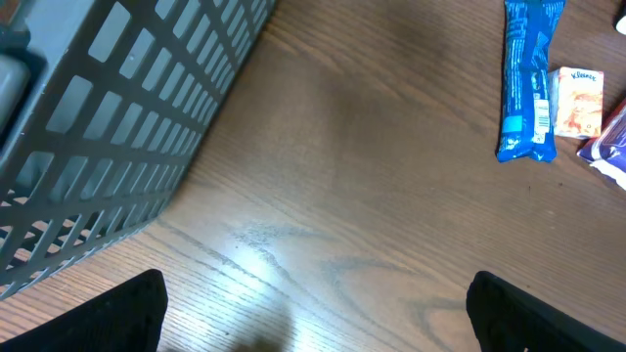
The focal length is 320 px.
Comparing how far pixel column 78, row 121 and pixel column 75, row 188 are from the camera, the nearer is pixel column 78, row 121.
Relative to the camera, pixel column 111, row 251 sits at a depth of 0.354 metres.
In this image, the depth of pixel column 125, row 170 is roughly 0.214 metres.
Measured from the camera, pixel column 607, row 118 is 0.375 metres away.
